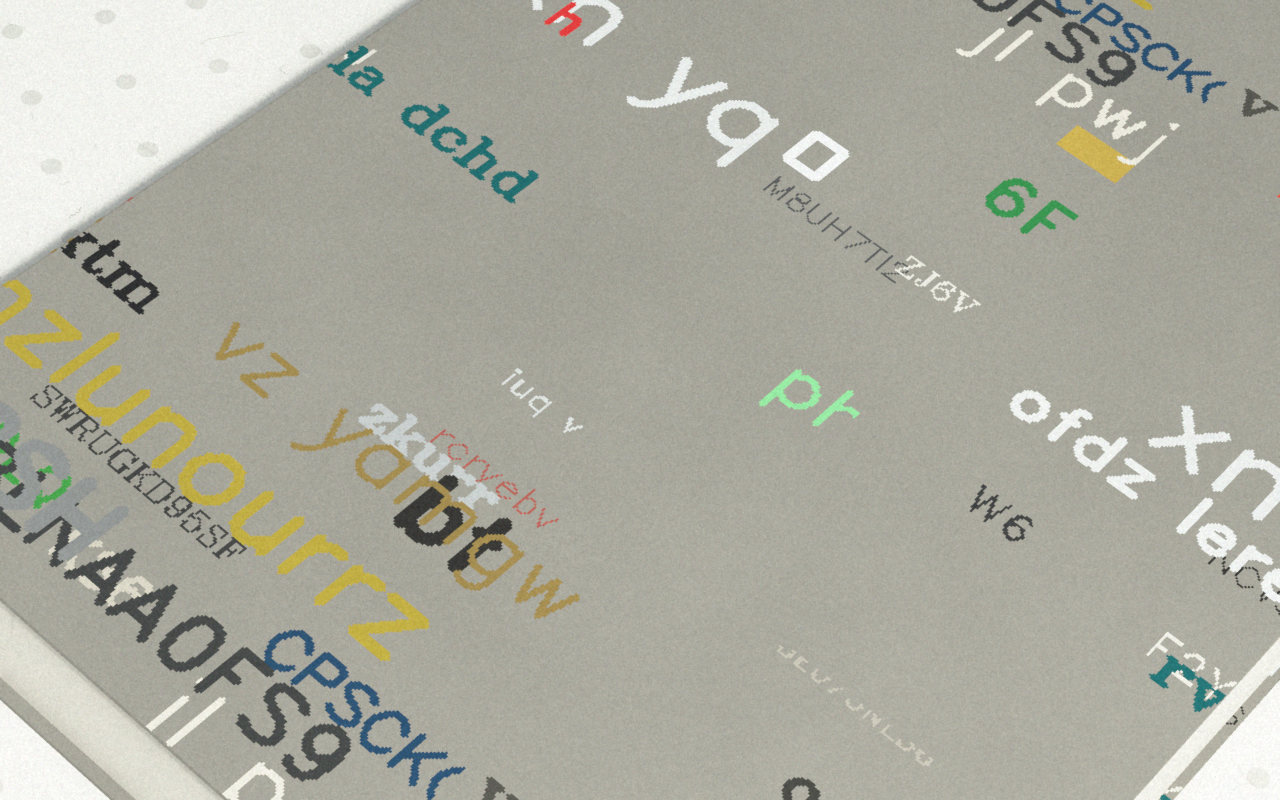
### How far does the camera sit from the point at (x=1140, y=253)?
15.9 inches

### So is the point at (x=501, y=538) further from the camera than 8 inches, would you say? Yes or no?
yes

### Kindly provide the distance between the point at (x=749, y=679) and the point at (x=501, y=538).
1.5 inches

